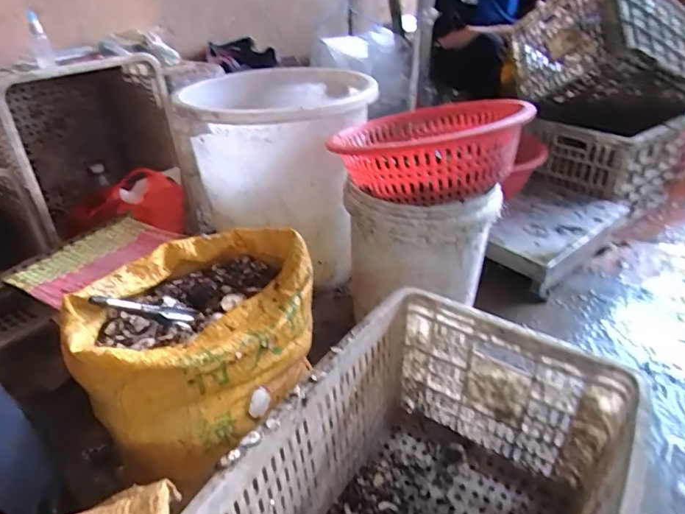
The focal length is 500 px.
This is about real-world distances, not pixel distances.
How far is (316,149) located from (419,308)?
16.69 inches

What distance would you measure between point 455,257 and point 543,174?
779 millimetres

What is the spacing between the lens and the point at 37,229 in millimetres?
1038

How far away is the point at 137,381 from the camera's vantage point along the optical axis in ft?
1.960

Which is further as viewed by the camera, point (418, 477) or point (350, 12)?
point (350, 12)

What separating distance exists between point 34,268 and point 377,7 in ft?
6.036

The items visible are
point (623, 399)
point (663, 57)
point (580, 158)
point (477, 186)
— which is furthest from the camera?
point (580, 158)

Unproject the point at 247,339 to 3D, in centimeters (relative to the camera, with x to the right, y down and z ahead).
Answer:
(-12.1, 10.5, 63.2)

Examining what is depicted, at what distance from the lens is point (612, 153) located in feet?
4.405

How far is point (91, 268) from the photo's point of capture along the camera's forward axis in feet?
3.091

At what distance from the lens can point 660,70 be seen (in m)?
1.251

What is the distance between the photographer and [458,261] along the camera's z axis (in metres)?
0.976

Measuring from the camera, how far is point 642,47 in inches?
48.93

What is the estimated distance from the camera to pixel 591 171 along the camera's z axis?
145.5 centimetres

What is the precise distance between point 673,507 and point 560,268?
0.564m

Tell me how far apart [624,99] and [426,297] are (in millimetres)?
1036

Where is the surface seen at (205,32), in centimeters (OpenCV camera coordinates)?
(-45.7, -74.7, 165.0)

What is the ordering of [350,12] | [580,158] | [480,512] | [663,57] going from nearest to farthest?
[480,512] < [663,57] < [580,158] < [350,12]

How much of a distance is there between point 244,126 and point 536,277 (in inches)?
30.05

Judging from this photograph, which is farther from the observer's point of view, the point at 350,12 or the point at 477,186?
the point at 350,12

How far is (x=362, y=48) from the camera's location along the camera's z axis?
204.7 cm

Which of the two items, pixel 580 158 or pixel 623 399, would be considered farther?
pixel 580 158

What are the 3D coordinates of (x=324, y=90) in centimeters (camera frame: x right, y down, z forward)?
(-5.1, -45.6, 135.7)
